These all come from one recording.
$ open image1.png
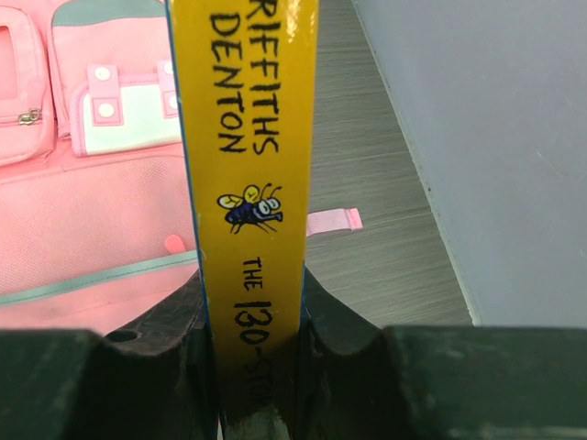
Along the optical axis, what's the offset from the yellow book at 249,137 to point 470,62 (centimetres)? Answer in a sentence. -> From the camera, point 470,62 is more distant than the yellow book at 249,137 by 40.3 cm.
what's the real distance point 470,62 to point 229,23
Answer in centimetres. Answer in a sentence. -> Point 229,23 lies at a distance from point 470,62 of about 48.7 cm.
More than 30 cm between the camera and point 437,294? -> Yes
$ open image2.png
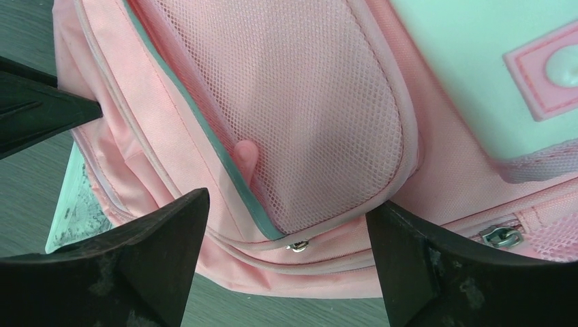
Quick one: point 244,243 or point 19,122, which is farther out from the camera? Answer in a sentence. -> Of the two, point 19,122 and point 244,243, the farther is point 19,122.
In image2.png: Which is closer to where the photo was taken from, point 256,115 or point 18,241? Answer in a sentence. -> Weighing point 256,115 against point 18,241 for camera distance, the nearer is point 256,115.
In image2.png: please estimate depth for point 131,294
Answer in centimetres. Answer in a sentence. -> From the lens, point 131,294 is about 7.9 cm away.
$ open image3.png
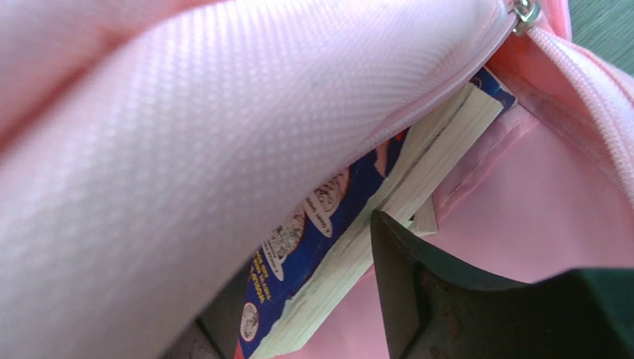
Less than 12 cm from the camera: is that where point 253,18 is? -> Yes
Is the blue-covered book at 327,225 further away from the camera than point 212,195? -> Yes
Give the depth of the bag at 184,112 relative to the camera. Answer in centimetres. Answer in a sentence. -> The picture puts the bag at 184,112 at a depth of 6.4 cm.
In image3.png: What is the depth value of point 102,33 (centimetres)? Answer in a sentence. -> The camera depth at point 102,33 is 6.6 cm.
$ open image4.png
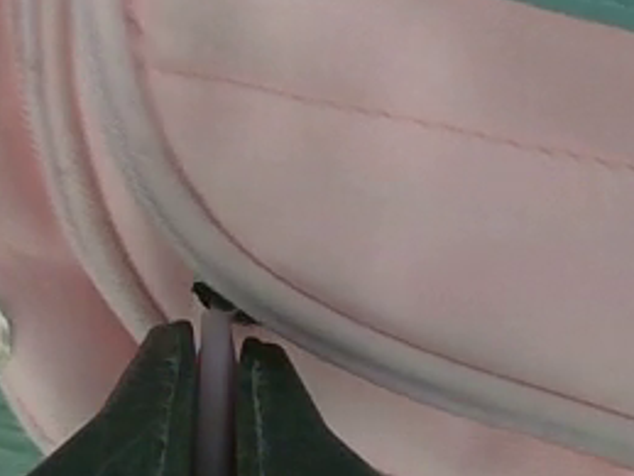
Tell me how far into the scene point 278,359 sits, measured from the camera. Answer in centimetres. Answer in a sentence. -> Looking through the camera, point 278,359 is about 13.2 cm away.
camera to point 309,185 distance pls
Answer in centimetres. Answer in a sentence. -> The distance from the camera to point 309,185 is 15.6 cm.
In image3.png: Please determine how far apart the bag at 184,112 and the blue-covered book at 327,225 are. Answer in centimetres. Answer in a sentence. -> A string stretched from the bag at 184,112 to the blue-covered book at 327,225 would measure 8.1 cm.
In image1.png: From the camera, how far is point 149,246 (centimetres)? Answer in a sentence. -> Point 149,246 is at a depth of 30.6 cm.
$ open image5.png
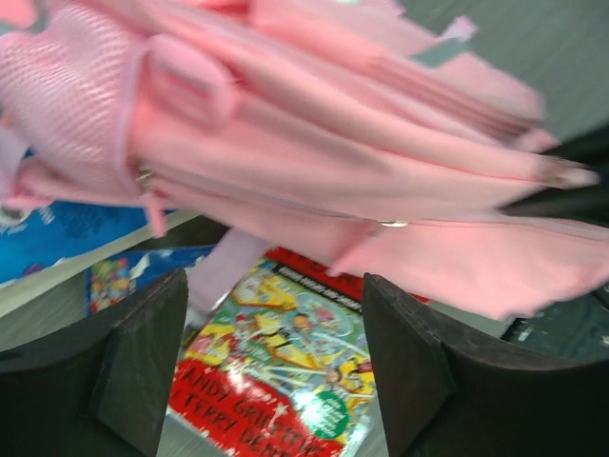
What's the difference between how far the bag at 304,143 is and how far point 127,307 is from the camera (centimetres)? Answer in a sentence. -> Along the depth axis, the bag at 304,143 lies beyond point 127,307 by 6.1 cm.
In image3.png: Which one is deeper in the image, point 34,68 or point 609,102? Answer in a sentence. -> Of point 609,102 and point 34,68, the one with the larger depth is point 609,102.
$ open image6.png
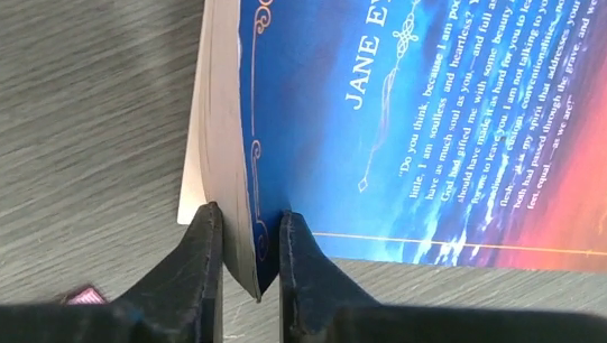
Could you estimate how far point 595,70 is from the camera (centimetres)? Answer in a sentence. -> The distance between the lens and point 595,70 is 17.1 cm.
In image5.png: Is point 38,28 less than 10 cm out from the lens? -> No
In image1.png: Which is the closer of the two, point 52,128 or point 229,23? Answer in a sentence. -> Of point 52,128 and point 229,23, the one in front from the camera's view is point 229,23.
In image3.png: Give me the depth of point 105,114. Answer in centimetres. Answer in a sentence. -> Point 105,114 lies at roughly 6.1 cm from the camera.
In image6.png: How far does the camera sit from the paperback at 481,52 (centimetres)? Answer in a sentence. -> Relative to the camera, the paperback at 481,52 sits at a depth of 15.6 cm.
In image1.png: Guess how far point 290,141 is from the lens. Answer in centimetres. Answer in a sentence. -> The camera sees point 290,141 at a depth of 6.4 cm.
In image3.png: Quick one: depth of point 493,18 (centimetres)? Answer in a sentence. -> Point 493,18 lies at roughly 11.2 cm from the camera.
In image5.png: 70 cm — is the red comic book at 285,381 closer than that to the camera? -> Yes
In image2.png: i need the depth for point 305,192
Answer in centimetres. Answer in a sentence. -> The z-distance from the camera to point 305,192 is 13.8 cm.
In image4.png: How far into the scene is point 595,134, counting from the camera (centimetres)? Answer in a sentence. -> The camera depth at point 595,134 is 15.3 cm.
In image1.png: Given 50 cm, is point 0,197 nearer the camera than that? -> Yes
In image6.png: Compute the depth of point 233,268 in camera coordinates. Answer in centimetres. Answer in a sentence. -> Looking through the camera, point 233,268 is about 14.2 cm away.
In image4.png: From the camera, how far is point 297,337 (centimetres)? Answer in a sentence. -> The estimated depth of point 297,337 from the camera is 15.7 cm.
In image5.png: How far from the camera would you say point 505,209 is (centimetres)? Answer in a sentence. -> Point 505,209 is at a depth of 17.8 cm.
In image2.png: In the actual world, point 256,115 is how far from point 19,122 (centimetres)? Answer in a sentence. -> Measured point to point, point 256,115 and point 19,122 are 17.6 cm apart.
